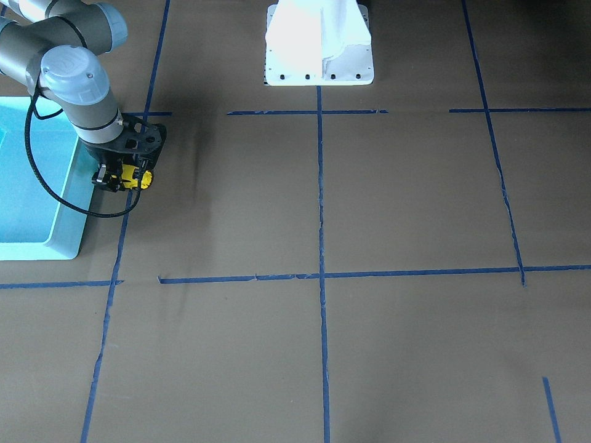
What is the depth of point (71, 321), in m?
0.778
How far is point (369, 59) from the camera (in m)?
1.057
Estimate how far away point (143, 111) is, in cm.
97.2
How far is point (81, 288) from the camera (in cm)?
80.7
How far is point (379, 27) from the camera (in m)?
1.113
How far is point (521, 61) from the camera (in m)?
1.087
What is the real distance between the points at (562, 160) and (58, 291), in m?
1.082
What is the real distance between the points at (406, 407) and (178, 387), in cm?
40.0
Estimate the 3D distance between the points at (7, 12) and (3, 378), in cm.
90.8
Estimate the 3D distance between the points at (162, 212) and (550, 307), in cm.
80.1
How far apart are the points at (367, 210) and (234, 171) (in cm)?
30.1
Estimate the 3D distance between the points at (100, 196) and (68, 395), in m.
0.386
